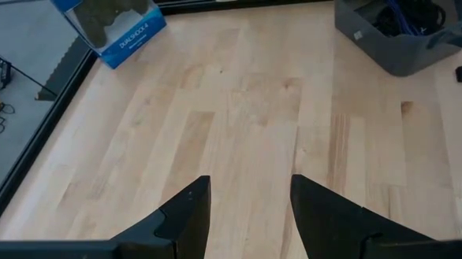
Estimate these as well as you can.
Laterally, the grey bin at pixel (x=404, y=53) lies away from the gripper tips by 0.24m to the right.
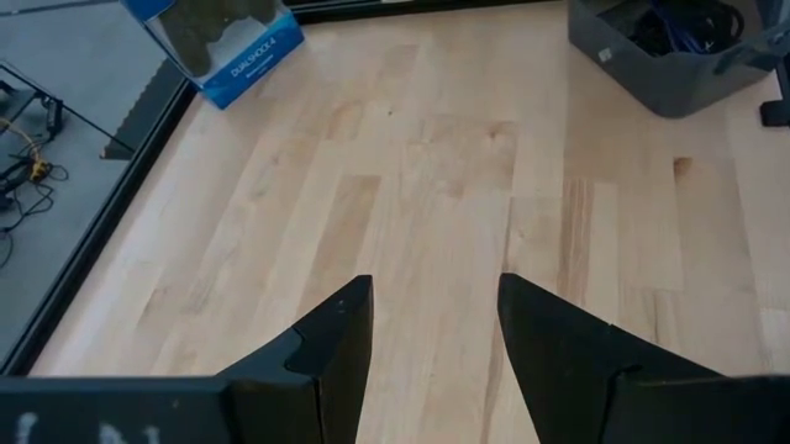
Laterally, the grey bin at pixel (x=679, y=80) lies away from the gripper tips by 0.24m to the right.
